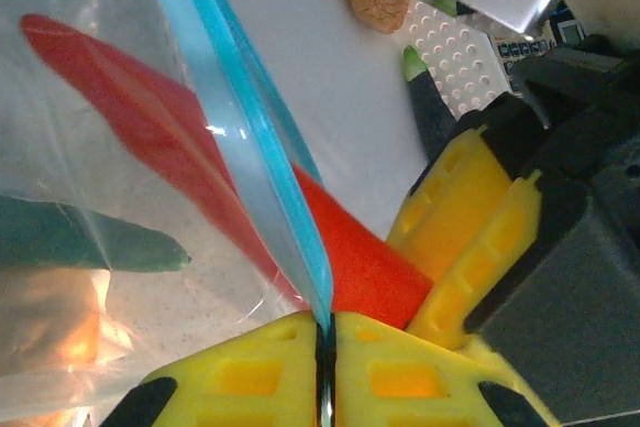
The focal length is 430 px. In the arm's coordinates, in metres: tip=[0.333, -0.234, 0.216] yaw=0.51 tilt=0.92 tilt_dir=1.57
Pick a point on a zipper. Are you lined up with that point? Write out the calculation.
Zipper: pixel (243, 123)
Spot straight below the gripper: (146, 315)
Offset right in the image ≈ -0.026 m, ignoring height (the point only appears right of the landing spot because of the viewpoint)
Offset up in the image ≈ 0.040 m
Image right, in the arm's axes = (cos(yaw), sin(yaw)) = (cos(0.51), sin(0.51)) = (0.873, 0.488)
Image up, in the arm's axes = (-sin(yaw), cos(yaw)) = (-0.488, 0.873)
Move = offset right * image right + offset up * image up = -0.026 * (0.873, 0.488) + 0.040 * (-0.488, 0.873) = (-0.042, 0.022) m
New position = tip + move = (0.333, -0.234) + (-0.042, 0.022) = (0.291, -0.212) m
Distance to move = sqrt((-0.042)^2 + 0.022^2) = 0.047 m
Lined up (within 0.02 m)? 0.047 >= 0.02, so no
